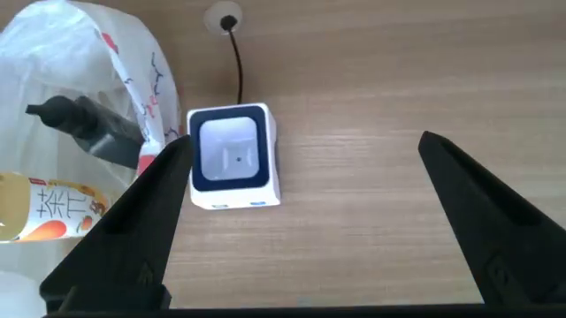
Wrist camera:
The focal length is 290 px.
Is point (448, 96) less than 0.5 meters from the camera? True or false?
True

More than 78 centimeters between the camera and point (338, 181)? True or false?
False

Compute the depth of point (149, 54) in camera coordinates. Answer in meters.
0.354 meters.

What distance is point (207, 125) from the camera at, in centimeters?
Looks like 32.5 centimeters.

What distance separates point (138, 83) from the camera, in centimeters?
The depth is 31.2 centimeters.

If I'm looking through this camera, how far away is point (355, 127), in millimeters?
Its depth is about 377 millimeters.

